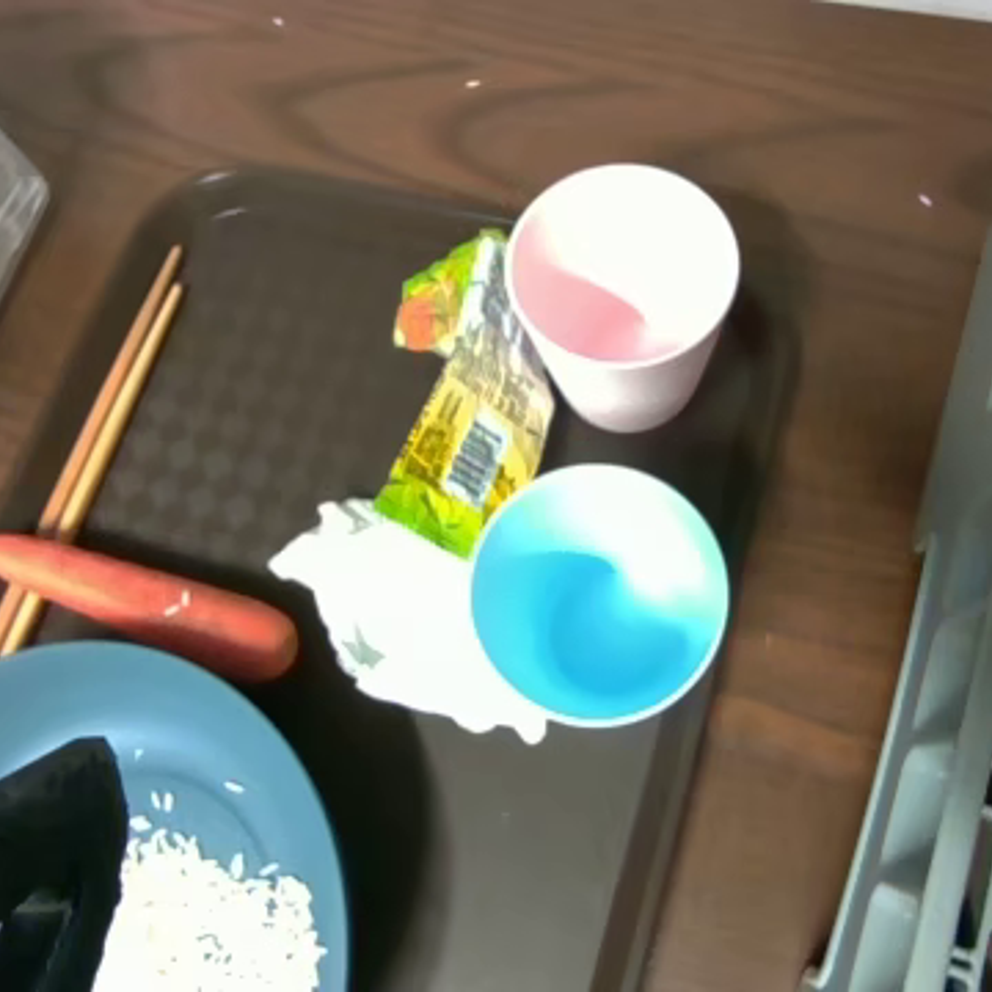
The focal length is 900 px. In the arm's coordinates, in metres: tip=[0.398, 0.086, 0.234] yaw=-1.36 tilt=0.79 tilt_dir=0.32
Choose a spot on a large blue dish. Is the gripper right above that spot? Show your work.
Large blue dish: at (122, 693)
Spot straight below the gripper: (653, 820)
Offset right in the picture ≈ -0.187 m
Offset up in the picture ≈ 0.040 m
Picture right, in the arm's axes = (cos(yaw), sin(yaw)) = (cos(-1.36), sin(-1.36)) = (0.209, -0.978)
Picture up, in the arm's axes = (-sin(yaw), cos(yaw)) = (0.978, 0.209)
Move = offset right × picture right + offset up × picture up = -0.187 × (0.209, -0.978) + 0.040 × (0.978, 0.209) = (0.000, 0.191) m
New position = tip + move = (0.398, 0.086) + (0.000, 0.191) = (0.398, 0.277) m
Distance to move = √(0.000² + 0.191²) = 0.191 m
Lined up (within 0.02 m)? 0.191 ≥ 0.02, so no
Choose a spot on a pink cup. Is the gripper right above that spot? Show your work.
Pink cup: at (624, 265)
Spot straight below the gripper: (653, 820)
Offset right in the picture ≈ -0.006 m
Offset up in the picture ≈ 0.192 m
Picture right, in the arm's axes = (cos(yaw), sin(yaw)) = (cos(-1.36), sin(-1.36)) = (0.209, -0.978)
Picture up, in the arm's axes = (-sin(yaw), cos(yaw)) = (0.978, 0.209)
Move = offset right × picture right + offset up × picture up = -0.006 × (0.209, -0.978) + 0.192 × (0.978, 0.209) = (0.187, 0.046) m
New position = tip + move = (0.398, 0.086) + (0.187, 0.046) = (0.585, 0.132) m
Distance to move = √(0.187² + 0.046²) = 0.193 m
Lined up (within 0.02 m)? 0.193 ≥ 0.02, so no
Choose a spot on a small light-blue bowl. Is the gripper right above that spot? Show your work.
Small light-blue bowl: at (599, 560)
Spot straight below the gripper: (653, 820)
Offset right in the picture ≈ -0.017 m
Offset up in the picture ≈ 0.088 m
Picture right, in the arm's axes = (cos(yaw), sin(yaw)) = (cos(-1.36), sin(-1.36)) = (0.209, -0.978)
Picture up, in the arm's axes = (-sin(yaw), cos(yaw)) = (0.978, 0.209)
Move = offset right × picture right + offset up × picture up = -0.017 × (0.209, -0.978) + 0.088 × (0.978, 0.209) = (0.083, 0.035) m
New position = tip + move = (0.398, 0.086) + (0.083, 0.035) = (0.481, 0.121) m
Distance to move = √(0.083² + 0.035²) = 0.090 m
Lined up (within 0.02 m)? 0.090 ≥ 0.02, so no
